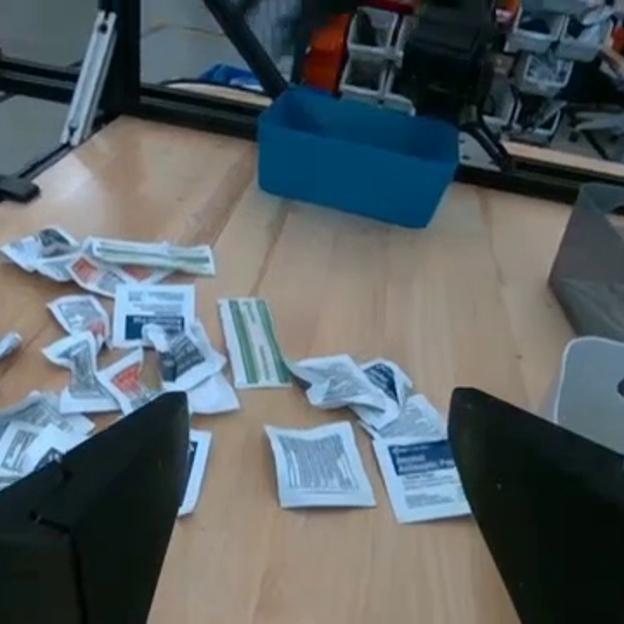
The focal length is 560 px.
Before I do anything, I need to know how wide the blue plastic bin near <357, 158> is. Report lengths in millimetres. 173 millimetres.
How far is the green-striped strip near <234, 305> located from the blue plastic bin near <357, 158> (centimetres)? 19.8 centimetres.
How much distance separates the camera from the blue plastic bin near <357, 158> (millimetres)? 495 millimetres.
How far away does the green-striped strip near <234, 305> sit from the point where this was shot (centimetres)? 38.8 centimetres.
